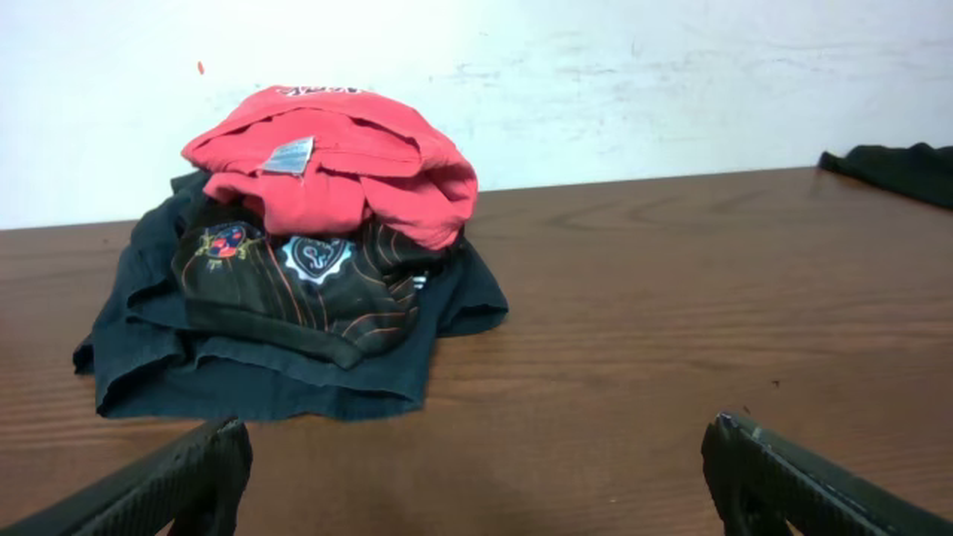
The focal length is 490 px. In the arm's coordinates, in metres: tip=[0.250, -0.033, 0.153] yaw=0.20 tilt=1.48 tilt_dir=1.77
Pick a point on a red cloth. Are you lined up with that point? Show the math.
Red cloth: pixel (389, 168)
Where the gripper would land if lowered straight down: below the picture
Error right in the picture ≈ -0.062 m
Error up in the picture ≈ 0.261 m
Picture right, in the arm's axes = (cos(yaw), sin(yaw)) = (cos(0.20), sin(0.20)) = (0.980, 0.199)
Picture up, in the arm's axes = (-sin(yaw), cos(yaw)) = (-0.199, 0.980)
Move = error right × picture right + error up × picture up = -0.062 × (0.980, 0.199) + 0.261 × (-0.199, 0.980) = (-0.113, 0.243) m
New position = tip + move = (0.250, -0.033) + (-0.113, 0.243) = (0.137, 0.210) m
Distance to move = √((-0.113)² + 0.243²) = 0.268 m
Lined up (within 0.02 m)? 0.268 ≥ 0.02, so no
